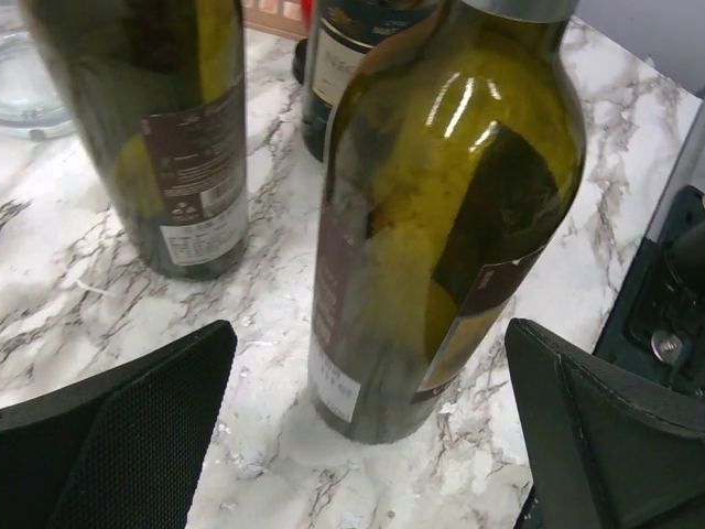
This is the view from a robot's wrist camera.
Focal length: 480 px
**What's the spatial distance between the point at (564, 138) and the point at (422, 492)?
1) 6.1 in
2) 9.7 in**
2

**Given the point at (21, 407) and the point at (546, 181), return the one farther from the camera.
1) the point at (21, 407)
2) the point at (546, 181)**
2

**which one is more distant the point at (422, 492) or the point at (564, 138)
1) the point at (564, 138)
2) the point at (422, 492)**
2

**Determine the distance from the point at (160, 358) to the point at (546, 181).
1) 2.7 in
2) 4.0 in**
2

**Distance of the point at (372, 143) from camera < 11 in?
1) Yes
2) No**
1

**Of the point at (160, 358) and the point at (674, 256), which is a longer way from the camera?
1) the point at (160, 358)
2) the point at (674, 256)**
2

